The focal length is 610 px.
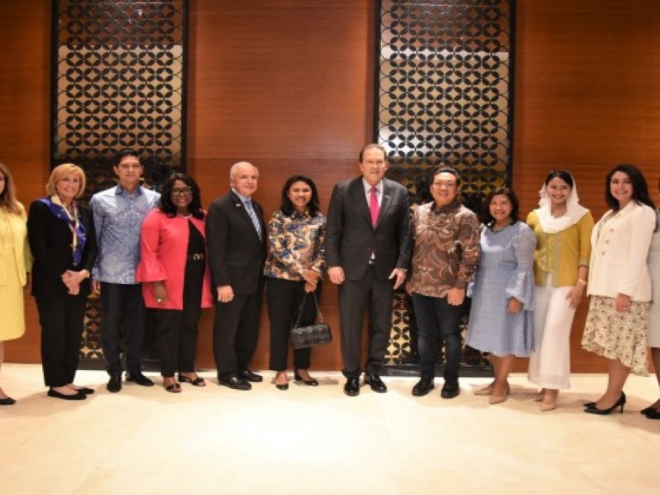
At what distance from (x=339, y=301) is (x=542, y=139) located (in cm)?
220

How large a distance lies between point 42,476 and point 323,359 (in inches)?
97.7

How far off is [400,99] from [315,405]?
2.57m

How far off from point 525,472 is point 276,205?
292 centimetres

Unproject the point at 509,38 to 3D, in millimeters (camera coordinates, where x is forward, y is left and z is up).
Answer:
(4958, -1486, 1730)

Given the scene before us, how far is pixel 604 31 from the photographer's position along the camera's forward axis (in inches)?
194

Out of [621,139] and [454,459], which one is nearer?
[454,459]

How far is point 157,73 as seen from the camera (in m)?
5.11

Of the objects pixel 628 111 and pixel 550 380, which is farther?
pixel 628 111

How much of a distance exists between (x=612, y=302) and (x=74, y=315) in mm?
3570

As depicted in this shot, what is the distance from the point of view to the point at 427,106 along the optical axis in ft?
16.4

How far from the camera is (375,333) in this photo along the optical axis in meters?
4.39

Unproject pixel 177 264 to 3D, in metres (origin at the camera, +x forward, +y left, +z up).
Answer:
(4.37, 1.08, -0.12)

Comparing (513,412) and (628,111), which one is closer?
(513,412)

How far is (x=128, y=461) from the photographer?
311 centimetres

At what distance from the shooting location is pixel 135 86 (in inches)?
204

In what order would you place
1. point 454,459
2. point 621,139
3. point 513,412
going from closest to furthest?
point 454,459 → point 513,412 → point 621,139

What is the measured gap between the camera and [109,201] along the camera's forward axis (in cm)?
446

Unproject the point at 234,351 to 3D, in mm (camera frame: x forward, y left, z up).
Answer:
(4610, 716, -786)

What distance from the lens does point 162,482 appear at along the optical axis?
2.87 meters

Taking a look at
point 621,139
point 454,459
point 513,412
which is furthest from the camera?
point 621,139

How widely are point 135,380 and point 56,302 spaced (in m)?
0.88

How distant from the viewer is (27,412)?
392 centimetres
